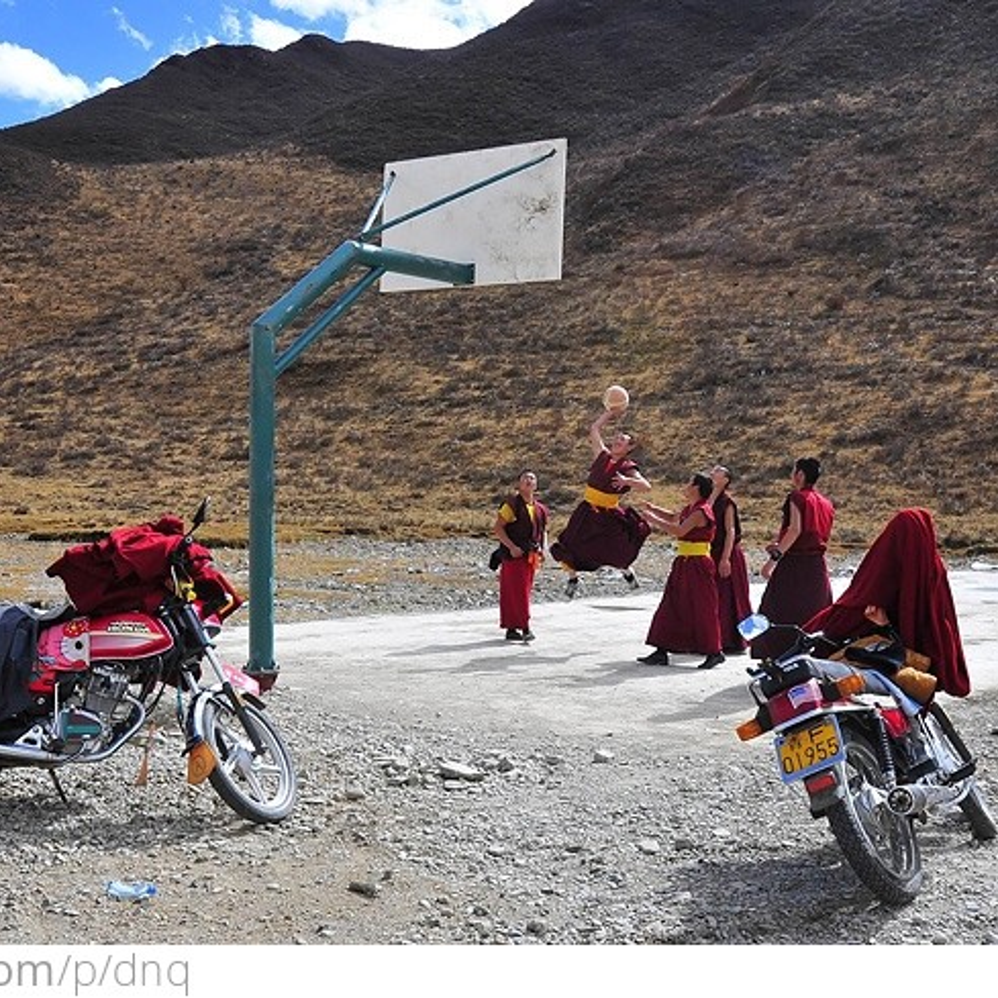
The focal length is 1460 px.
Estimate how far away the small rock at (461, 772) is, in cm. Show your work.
Edges: (438, 769), (485, 774)
Actual size ≈ 25.7 cm
Apparent size = √((485 - 438)² + (774 - 769)²) = 47 px
Depth = focal length × actual size / apparent size = 1460 × 25.7 / 47 = 798.3 cm
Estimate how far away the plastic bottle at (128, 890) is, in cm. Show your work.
Edges: (105, 890), (157, 892)
Actual size ≈ 20.6 cm
Apparent size = √((157 - 105)² + (892 - 890)²) = 52 px
Depth = focal length × actual size / apparent size = 1460 × 20.6 / 52 = 578.4 cm
